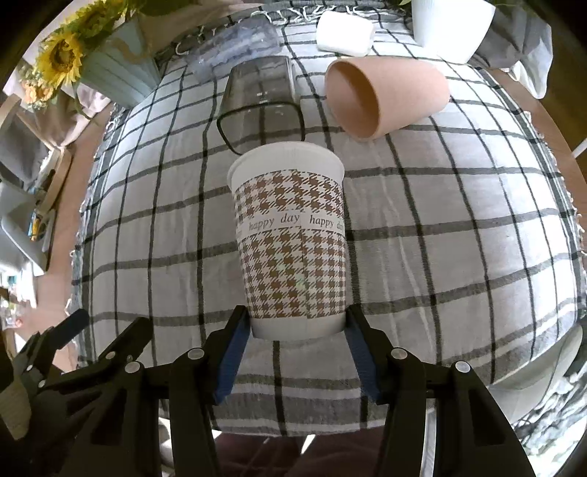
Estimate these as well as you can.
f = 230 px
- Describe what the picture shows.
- A black two-fingered gripper holds a brown-and-white checked cup with a white rim above a table covered by a grey and black checked cloth, with several other cups and a vase of yellow flowers toward the far side.
- Which lies at the greater depth: the grey checked tablecloth at (458, 228) or the pink cup at (385, 98)?
- The grey checked tablecloth is further away.
- I want to know how far the surface at (294, 417) is from the camera.
- 0.136 m or so.
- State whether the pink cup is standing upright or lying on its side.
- Lying on its side
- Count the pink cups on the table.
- There is one pink cup on the table.
